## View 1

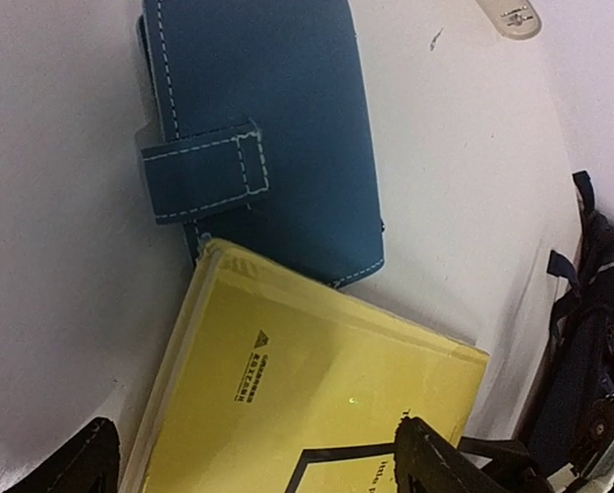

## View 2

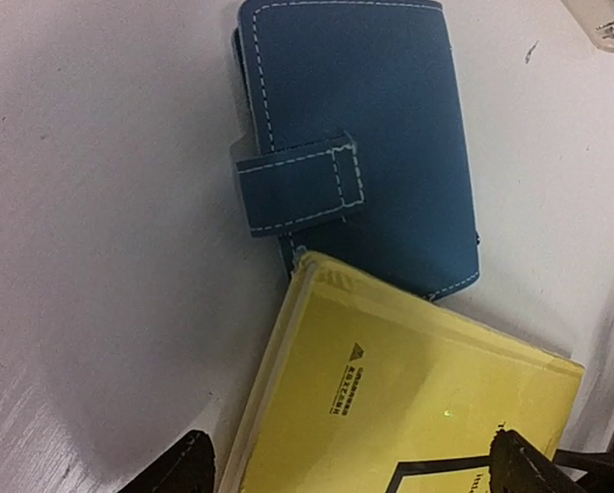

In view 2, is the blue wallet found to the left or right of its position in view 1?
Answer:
right
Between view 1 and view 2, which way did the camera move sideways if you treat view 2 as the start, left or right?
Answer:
right
